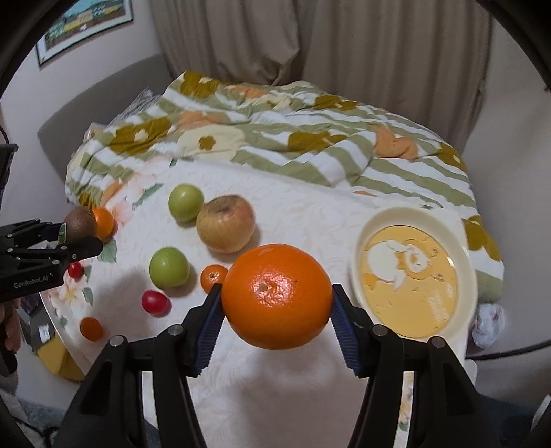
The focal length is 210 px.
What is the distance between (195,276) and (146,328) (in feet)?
0.32

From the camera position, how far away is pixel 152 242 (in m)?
0.28

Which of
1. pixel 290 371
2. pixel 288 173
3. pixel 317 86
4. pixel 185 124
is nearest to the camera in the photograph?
pixel 290 371

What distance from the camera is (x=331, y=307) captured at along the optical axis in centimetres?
10.1

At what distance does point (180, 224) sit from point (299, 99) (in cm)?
93.3

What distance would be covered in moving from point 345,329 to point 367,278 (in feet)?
0.57

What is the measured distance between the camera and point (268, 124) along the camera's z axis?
30.27 inches

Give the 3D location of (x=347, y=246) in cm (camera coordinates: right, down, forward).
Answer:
(9.5, 1.5, 26.8)

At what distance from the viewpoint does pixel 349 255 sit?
0.26m

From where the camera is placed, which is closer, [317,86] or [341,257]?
[341,257]

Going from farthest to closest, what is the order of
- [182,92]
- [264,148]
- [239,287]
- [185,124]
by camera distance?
1. [182,92]
2. [185,124]
3. [264,148]
4. [239,287]

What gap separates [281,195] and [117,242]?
11.38 inches

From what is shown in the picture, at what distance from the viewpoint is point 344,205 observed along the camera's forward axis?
1.011ft

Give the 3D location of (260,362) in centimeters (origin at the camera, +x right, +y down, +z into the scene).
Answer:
(-1.6, 13.3, 19.3)

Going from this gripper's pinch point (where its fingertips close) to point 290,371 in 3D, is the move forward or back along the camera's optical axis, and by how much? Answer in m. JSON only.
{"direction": "forward", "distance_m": 0.057}

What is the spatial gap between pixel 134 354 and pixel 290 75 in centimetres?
146.5

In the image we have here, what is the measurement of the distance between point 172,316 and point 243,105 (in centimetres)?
94.7

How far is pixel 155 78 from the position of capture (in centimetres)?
104.1

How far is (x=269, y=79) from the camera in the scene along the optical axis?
1.10 metres

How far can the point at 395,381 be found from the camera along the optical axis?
4.4 cm

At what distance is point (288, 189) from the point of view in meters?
0.33

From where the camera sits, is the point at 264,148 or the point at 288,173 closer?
the point at 288,173

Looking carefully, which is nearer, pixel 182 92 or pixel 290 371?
pixel 290 371

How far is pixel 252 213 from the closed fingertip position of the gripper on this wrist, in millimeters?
136

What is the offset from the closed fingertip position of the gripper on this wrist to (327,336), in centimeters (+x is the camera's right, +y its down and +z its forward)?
(5.5, 7.3, 7.7)

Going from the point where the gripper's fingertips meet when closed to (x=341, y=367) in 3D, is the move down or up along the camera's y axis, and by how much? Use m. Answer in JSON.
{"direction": "down", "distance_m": 0.104}

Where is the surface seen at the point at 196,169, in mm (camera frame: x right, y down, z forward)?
(-151, -127, 372)
